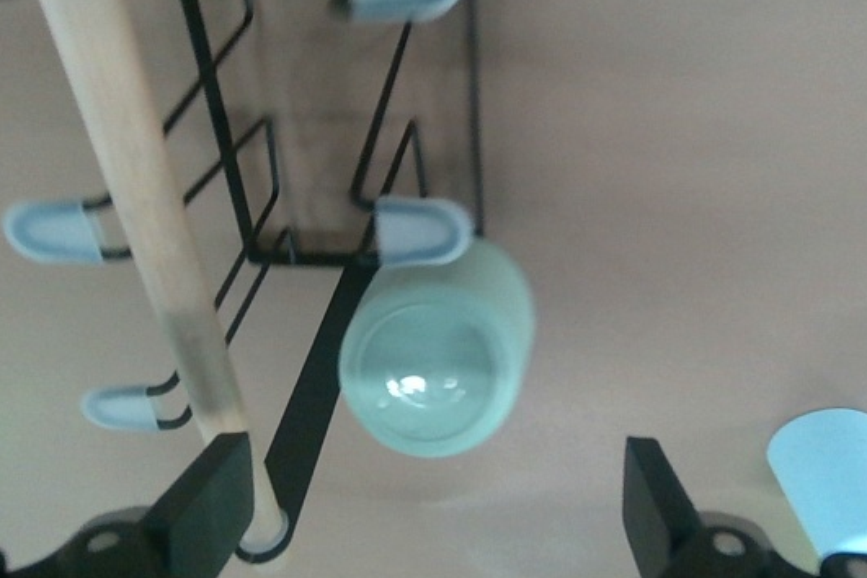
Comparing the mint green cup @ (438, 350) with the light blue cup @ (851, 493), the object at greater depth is the light blue cup.
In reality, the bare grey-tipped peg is 1.0 inches wide.
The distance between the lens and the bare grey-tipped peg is 6.6 inches.
